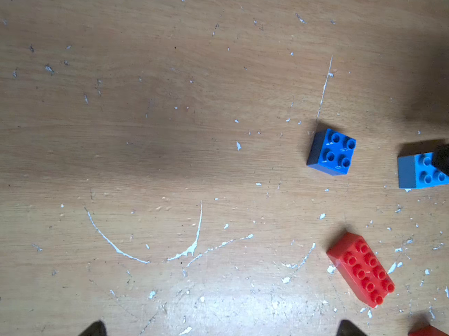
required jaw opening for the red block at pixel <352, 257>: 35mm
